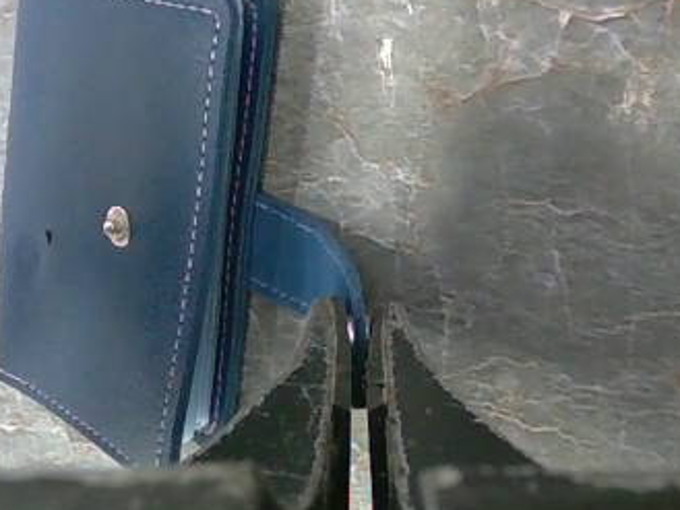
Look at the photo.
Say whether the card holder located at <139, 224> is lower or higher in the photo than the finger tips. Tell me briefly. The card holder located at <139, 224> is higher in the photo.
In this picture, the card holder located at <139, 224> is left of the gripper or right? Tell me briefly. I'd say left.
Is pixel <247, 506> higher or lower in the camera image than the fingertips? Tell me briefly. In the camera image, pixel <247, 506> appears lower than the fingertips.
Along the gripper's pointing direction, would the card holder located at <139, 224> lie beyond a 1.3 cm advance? yes
